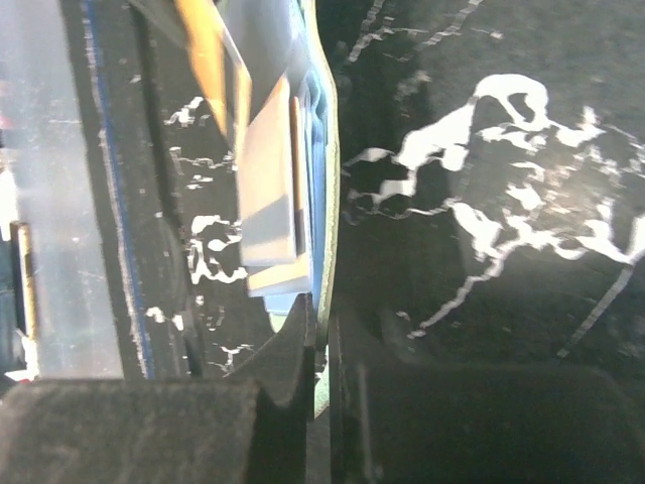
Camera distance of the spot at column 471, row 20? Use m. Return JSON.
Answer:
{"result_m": 0.128}
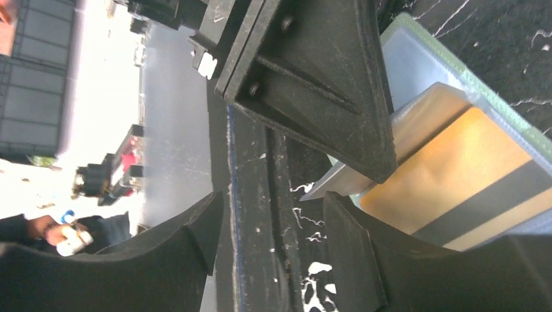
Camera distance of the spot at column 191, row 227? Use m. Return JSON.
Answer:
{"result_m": 0.094}
